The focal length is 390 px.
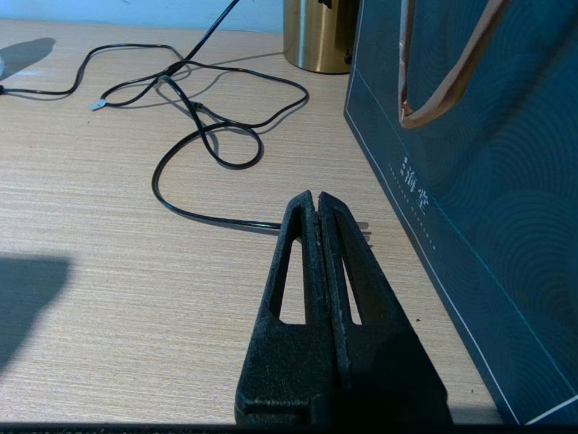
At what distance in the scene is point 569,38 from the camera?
146mm

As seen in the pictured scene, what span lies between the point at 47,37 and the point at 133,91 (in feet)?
0.698

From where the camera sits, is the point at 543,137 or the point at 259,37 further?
the point at 259,37

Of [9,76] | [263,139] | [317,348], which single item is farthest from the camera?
[9,76]

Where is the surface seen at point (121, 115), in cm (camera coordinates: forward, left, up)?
(40.5, 17.4, 10.6)

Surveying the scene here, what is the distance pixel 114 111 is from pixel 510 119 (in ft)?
1.222

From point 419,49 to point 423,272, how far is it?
0.147 meters

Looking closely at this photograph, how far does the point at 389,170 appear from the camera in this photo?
1.022 ft

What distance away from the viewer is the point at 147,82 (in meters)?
0.453

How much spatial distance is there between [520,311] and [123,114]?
1.276 feet

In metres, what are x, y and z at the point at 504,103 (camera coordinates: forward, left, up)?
(0.180, -0.099, 0.052)

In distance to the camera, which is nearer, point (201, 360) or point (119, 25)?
point (201, 360)

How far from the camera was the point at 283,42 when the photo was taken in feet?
1.723

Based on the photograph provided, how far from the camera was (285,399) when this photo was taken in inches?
2.69

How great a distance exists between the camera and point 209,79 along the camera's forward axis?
1.507ft

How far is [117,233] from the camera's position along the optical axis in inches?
11.68

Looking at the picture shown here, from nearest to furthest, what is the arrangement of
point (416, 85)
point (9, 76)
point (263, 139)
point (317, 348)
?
point (317, 348)
point (416, 85)
point (263, 139)
point (9, 76)

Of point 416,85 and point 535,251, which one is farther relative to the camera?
point 416,85

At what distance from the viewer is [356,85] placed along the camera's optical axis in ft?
1.167

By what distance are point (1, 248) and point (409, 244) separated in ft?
0.990

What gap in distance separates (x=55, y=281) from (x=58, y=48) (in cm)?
38.8

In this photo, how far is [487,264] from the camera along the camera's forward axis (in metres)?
0.210

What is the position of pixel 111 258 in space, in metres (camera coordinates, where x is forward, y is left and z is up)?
(0.280, 0.128, -0.030)
